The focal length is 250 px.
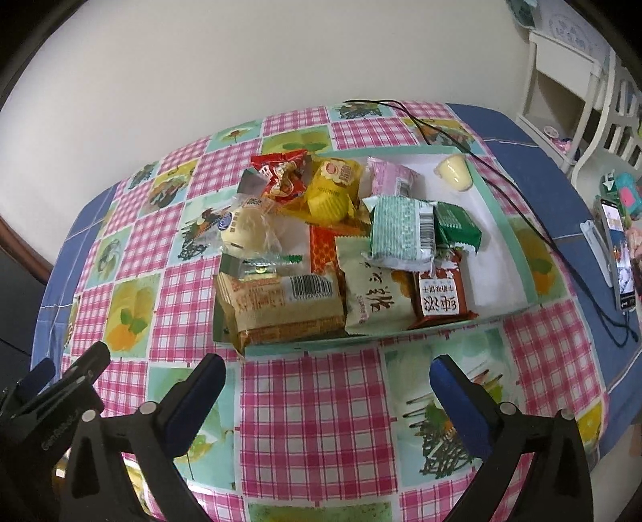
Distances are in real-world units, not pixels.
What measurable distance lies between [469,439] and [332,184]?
19.8 centimetres

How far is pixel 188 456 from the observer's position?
15.9 centimetres

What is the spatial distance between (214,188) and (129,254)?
0.179 m

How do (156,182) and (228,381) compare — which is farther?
(156,182)

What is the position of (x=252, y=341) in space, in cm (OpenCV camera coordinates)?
(-4.9, 3.9, 15.9)

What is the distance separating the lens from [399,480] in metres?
0.134

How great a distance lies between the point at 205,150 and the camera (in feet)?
1.274

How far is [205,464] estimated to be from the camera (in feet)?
0.507

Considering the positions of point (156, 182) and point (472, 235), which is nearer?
point (472, 235)

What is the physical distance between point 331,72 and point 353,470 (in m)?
0.582

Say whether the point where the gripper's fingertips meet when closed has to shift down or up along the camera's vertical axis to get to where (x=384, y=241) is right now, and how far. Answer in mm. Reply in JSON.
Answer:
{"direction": "up", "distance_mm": 67}

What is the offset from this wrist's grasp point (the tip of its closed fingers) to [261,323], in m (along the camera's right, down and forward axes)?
(-0.043, -0.009, 0.028)

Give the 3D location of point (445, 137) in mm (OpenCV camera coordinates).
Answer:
(193, -232, 313)

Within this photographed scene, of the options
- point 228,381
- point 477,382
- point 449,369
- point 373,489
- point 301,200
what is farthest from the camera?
point 301,200

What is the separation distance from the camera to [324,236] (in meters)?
0.239

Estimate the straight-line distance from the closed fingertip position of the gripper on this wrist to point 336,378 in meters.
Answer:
0.072

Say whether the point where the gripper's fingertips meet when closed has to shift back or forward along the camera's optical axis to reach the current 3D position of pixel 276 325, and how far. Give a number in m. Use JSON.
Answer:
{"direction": "forward", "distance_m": 0.032}

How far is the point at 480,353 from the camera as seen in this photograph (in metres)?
0.176

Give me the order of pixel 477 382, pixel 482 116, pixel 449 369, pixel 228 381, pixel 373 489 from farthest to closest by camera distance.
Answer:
pixel 482 116 > pixel 228 381 > pixel 477 382 > pixel 373 489 > pixel 449 369

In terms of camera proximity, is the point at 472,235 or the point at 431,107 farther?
the point at 431,107

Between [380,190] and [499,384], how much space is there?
208 mm

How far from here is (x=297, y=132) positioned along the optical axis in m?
0.360

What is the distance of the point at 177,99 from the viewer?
1.118 feet

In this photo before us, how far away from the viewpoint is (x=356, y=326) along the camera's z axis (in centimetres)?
18.1

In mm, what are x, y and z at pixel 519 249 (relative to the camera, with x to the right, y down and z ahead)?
(188, -32, 184)

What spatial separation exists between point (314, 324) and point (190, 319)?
0.148 m

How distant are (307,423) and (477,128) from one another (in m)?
0.521
